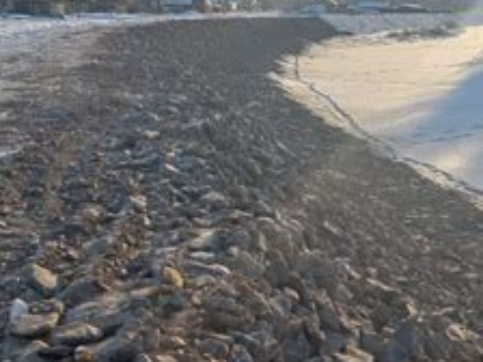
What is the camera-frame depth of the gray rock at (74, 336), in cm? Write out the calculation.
Edge pixels: (51, 339), (101, 329)
Actual span parallel to the image plane ≈ 31.0 cm
Span in pixels = √((101 − 51)² + (339 − 329)²) = 51 px
Focal length ≈ 780 px
Depth = focal length × actual span ÷ span in pixels = 780 × 31.0 ÷ 51 = 474.1 cm
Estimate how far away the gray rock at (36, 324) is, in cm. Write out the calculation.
Edge pixels: (8, 326), (56, 324)
Actual span parallel to the image plane ≈ 30.9 cm
Span in pixels = √((56 − 8)² + (326 − 324)²) = 48 px
Depth = focal length × actual span ÷ span in pixels = 780 × 30.9 ÷ 48 = 502.1 cm
